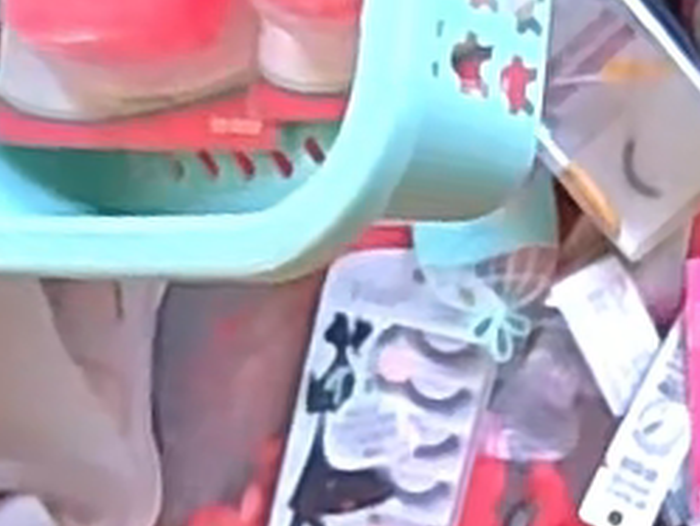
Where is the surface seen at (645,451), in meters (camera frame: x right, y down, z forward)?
(0.140, 0.090, 0.735)

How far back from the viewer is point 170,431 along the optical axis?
2.681 ft

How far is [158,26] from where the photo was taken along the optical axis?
0.267 metres

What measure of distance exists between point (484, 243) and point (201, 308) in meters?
0.154

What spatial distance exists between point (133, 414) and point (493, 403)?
0.577ft

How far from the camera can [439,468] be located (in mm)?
780

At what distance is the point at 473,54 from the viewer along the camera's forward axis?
0.696 ft

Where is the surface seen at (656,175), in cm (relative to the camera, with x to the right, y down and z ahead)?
(14.6, -4.2, 74.3)

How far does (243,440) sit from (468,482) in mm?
119

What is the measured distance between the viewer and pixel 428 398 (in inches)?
30.53

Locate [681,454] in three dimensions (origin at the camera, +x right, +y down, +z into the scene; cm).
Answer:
(15.9, 9.1, 73.5)

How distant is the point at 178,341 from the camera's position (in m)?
0.817

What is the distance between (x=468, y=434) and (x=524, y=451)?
3.2cm

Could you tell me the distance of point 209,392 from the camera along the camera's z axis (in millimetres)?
818

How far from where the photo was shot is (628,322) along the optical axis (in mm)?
736

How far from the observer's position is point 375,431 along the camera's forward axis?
778 mm
